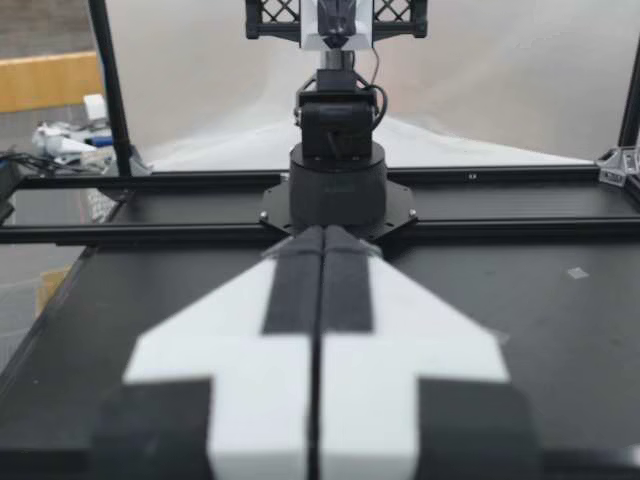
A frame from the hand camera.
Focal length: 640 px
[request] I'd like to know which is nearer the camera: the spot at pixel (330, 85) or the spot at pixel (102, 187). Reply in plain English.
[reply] The spot at pixel (330, 85), I think.
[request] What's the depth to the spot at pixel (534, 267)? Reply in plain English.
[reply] Looks like 28.7 inches.
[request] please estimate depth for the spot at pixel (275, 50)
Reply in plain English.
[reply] 37.3 inches, roughly.
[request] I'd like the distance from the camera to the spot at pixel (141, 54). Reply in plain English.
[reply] Around 36.1 inches.
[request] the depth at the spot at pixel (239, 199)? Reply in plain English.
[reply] The spot at pixel (239, 199) sits about 35.8 inches away.
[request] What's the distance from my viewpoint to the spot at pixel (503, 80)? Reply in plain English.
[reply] Estimated at 37.7 inches.
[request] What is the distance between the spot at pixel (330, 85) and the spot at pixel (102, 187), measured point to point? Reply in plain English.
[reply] Somewhere around 17.8 inches.
